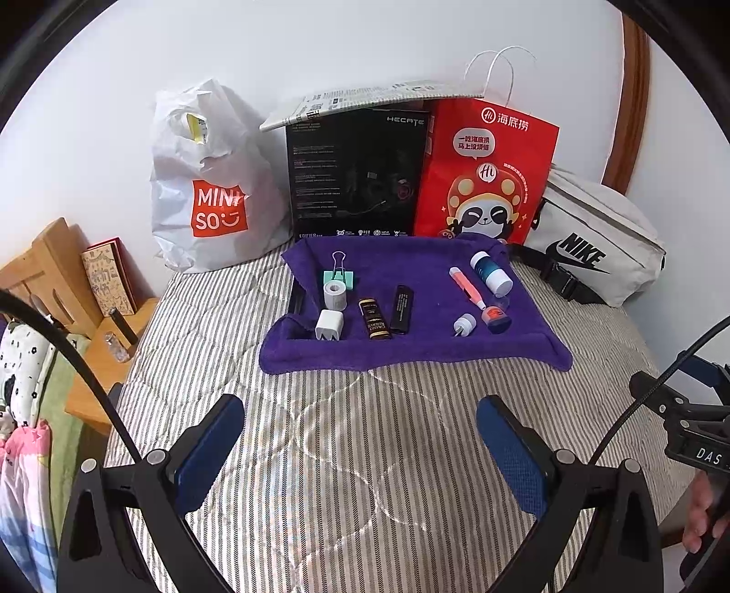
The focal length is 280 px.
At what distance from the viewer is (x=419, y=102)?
0.324m

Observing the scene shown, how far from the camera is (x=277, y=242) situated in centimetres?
45.5

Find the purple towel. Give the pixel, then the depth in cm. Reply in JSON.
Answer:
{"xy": [424, 351], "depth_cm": 30.0}

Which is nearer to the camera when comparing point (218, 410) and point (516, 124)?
point (218, 410)

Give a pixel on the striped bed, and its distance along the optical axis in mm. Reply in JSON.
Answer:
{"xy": [365, 456], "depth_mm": 244}

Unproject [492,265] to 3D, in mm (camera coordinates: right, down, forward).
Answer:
(203, -79, 391)

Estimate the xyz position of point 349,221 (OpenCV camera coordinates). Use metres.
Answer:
(-0.018, -0.160, 0.452)

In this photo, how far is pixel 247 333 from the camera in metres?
0.340

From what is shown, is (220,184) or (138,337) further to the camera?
(138,337)

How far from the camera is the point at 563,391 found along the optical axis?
28.7 cm

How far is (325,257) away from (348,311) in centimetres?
10.9

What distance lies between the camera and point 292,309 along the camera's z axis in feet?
1.062

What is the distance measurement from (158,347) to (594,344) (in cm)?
66.5

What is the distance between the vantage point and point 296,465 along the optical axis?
0.234 meters

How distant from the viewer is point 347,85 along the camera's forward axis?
0.353 meters

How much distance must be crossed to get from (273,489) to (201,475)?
0.615 ft

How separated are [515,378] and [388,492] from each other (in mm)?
204

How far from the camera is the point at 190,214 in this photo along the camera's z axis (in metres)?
0.332

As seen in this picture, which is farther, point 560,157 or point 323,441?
point 560,157
